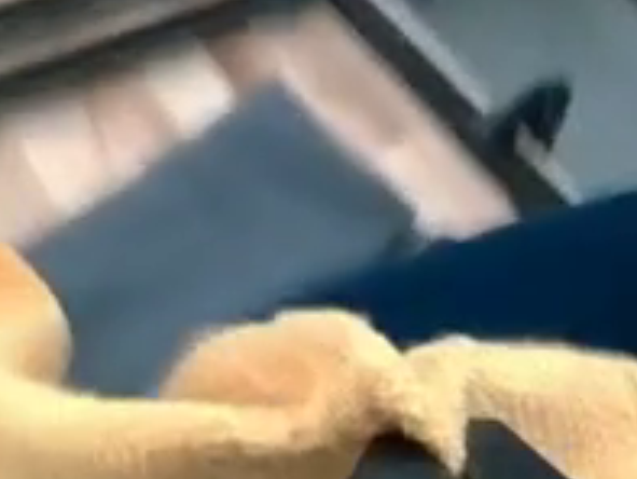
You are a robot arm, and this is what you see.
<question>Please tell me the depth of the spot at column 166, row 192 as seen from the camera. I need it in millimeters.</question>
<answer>544 millimeters</answer>
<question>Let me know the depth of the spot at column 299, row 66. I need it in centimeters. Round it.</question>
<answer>66 centimeters</answer>
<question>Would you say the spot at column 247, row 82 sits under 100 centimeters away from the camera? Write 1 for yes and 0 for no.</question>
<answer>1</answer>
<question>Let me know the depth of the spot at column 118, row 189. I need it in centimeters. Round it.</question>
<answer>54 centimeters</answer>
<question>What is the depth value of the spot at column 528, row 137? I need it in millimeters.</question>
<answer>629 millimeters</answer>
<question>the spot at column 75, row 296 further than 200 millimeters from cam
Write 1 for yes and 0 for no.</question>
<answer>1</answer>
